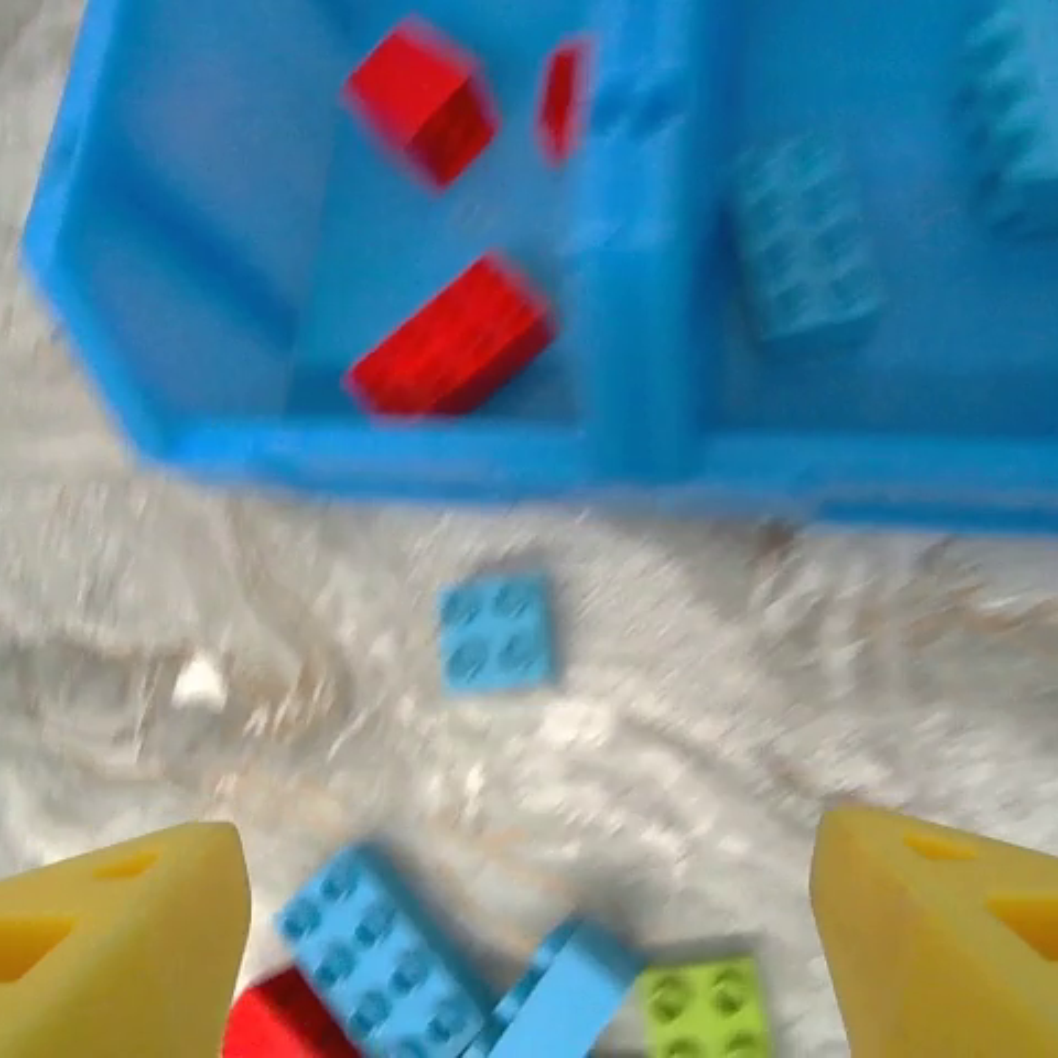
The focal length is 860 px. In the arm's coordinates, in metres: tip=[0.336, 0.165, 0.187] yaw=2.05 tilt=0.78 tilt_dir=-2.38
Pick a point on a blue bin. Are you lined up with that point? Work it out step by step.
Blue bin: at (230, 241)
Going straight down, the gripper lands at: (685, 815)
Error right in the picture ≈ -0.126 m
Error up in the picture ≈ 0.180 m
Picture right, in the arm's axes = (cos(yaw), sin(yaw)) = (cos(2.05), sin(2.05)) = (-0.461, 0.887)
Picture up, in the arm's axes = (-sin(yaw), cos(yaw)) = (-0.887, -0.461)
Move = error right × picture right + error up × picture up = -0.126 × (-0.461, 0.887) + 0.180 × (-0.887, -0.461) = (-0.102, -0.195) m
New position = tip + move = (0.336, 0.165) + (-0.102, -0.195) = (0.234, -0.030) m
Distance to move = √((-0.102)² + (-0.195)²) = 0.220 m
Lined up (within 0.02 m)? 0.220 ≥ 0.02, so no
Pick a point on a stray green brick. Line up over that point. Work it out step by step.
Stray green brick: at (704, 1012)
Going straight down, the gripper lands at: (685, 815)
Error right in the picture ≈ 0.002 m
Error up in the picture ≈ -0.050 m
Picture right, in the arm's axes = (cos(yaw), sin(yaw)) = (cos(2.05), sin(2.05)) = (-0.461, 0.887)
Picture up, in the arm's axes = (-sin(yaw), cos(yaw)) = (-0.887, -0.461)
Move = error right × picture right + error up × picture up = 0.002 × (-0.461, 0.887) + (-0.050) × (-0.887, -0.461) = (0.043, 0.025) m
New position = tip + move = (0.336, 0.165) + (0.043, 0.025) = (0.379, 0.190) m
Distance to move = √(0.043² + 0.025²) = 0.050 m
Lined up before the move (within 0.02 m)? 0.050 ≥ 0.02, so no
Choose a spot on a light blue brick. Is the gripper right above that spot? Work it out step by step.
Light blue brick: at (406, 997)
Going straight down, the gripper lands at: (685, 815)
Error right in the picture ≈ -0.079 m
Error up in the picture ≈ -0.047 m
Picture right, in the arm's axes = (cos(yaw), sin(yaw)) = (cos(2.05), sin(2.05)) = (-0.461, 0.887)
Picture up, in the arm's axes = (-sin(yaw), cos(yaw)) = (-0.887, -0.461)
Move = error right × picture right + error up × picture up = -0.079 × (-0.461, 0.887) + (-0.047) × (-0.887, -0.461) = (0.078, -0.048) m
New position = tip + move = (0.336, 0.165) + (0.078, -0.048) = (0.414, 0.117) m
Distance to move = √(0.078² + (-0.048)²) = 0.092 m
Lined up (within 0.02 m)? 0.092 ≥ 0.02, so no
